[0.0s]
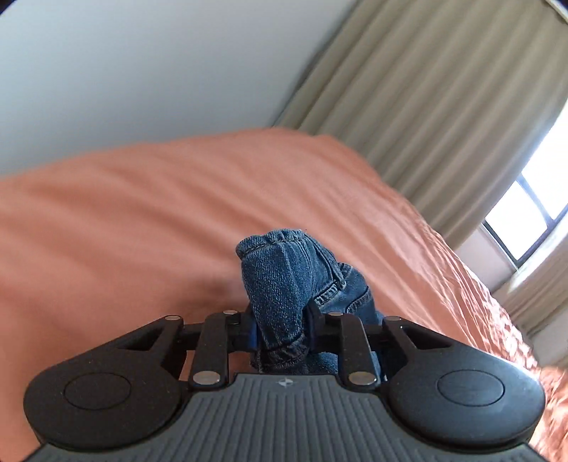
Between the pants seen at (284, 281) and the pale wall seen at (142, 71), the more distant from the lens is the pale wall.
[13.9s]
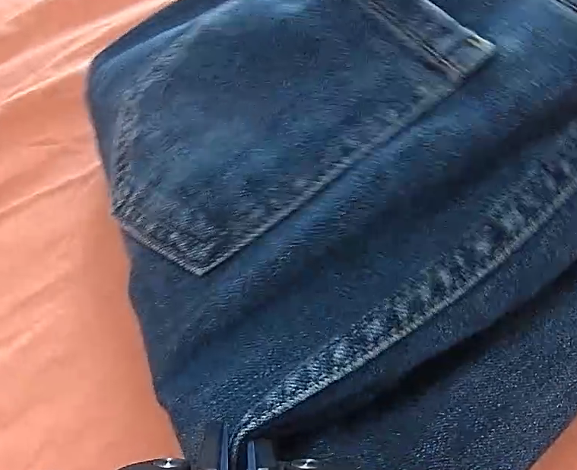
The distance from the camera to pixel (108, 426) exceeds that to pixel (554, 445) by 1.6 inches.
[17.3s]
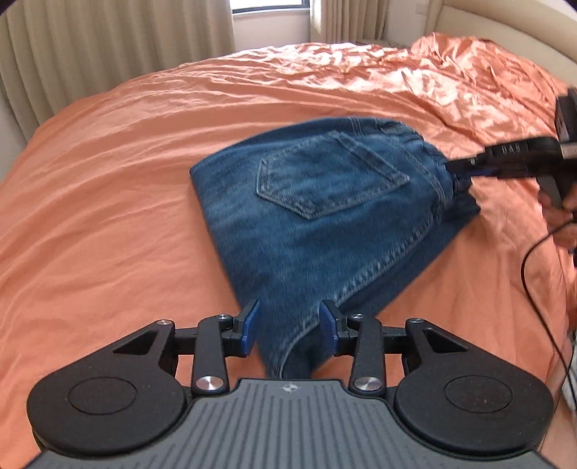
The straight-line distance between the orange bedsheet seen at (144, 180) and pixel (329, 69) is 24.6 inches.
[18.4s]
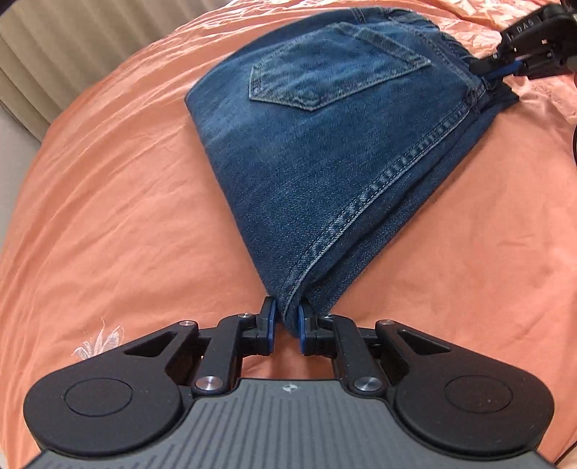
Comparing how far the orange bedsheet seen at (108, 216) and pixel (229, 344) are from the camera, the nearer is pixel (229, 344).
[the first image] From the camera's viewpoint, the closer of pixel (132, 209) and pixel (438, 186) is pixel (132, 209).
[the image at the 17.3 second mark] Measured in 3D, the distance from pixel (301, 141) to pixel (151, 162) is 9.5 inches.
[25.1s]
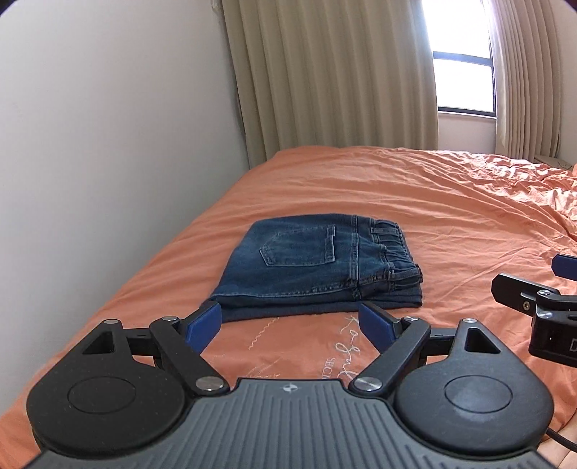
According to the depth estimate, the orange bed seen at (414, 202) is 26.6 inches from the camera.
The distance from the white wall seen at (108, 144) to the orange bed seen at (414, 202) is 42.8 inches.
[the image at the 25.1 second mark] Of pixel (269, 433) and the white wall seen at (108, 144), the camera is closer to pixel (269, 433).
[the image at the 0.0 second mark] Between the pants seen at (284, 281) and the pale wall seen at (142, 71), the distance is 31.6 inches.
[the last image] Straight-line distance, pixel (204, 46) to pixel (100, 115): 40.0 inches.
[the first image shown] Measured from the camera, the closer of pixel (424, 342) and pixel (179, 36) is pixel (424, 342).
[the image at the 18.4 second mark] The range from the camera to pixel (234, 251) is 7.4 inches.
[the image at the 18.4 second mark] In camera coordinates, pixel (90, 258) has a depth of 9.3 inches.
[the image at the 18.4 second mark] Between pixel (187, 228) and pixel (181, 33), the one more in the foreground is pixel (187, 228).
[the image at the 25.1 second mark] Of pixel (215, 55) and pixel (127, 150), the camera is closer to pixel (127, 150).
